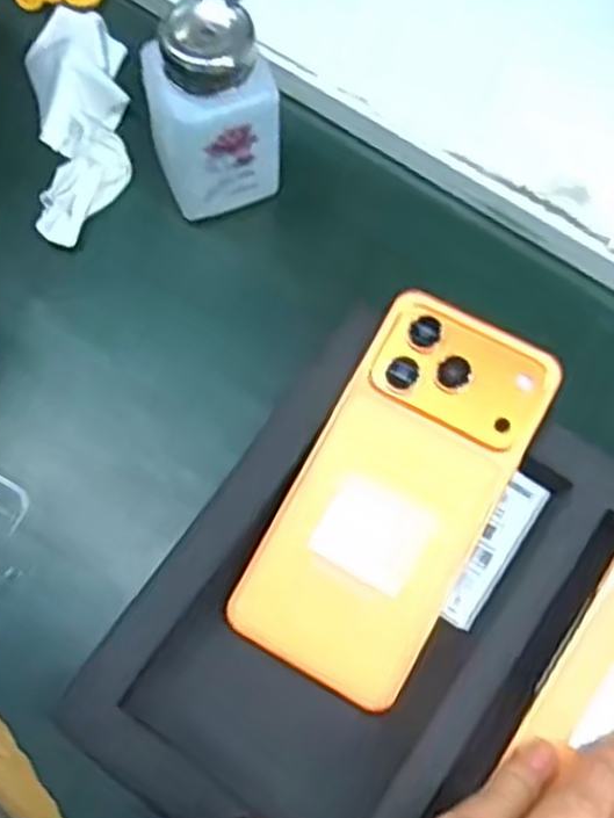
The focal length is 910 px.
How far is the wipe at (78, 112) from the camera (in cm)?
47.2
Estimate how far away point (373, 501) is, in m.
0.374
